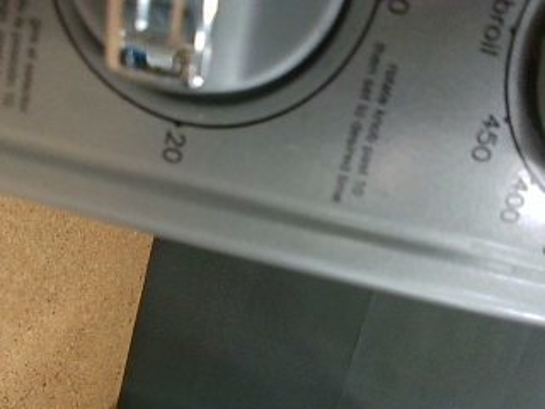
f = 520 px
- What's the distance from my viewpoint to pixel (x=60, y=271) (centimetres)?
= 30.2
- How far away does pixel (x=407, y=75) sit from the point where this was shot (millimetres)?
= 69
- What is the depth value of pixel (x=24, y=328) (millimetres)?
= 280
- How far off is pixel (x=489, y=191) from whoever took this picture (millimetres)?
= 71
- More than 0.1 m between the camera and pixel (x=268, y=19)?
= no
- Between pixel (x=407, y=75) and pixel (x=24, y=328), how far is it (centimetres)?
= 27.3
